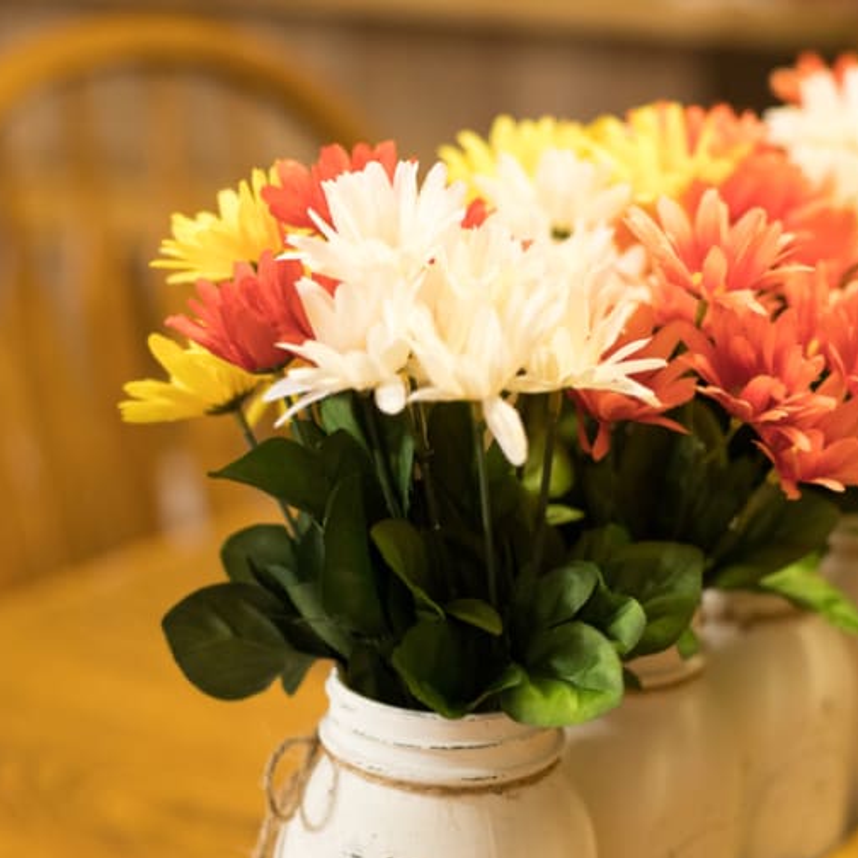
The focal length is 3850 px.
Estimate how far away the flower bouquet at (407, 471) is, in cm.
105.0
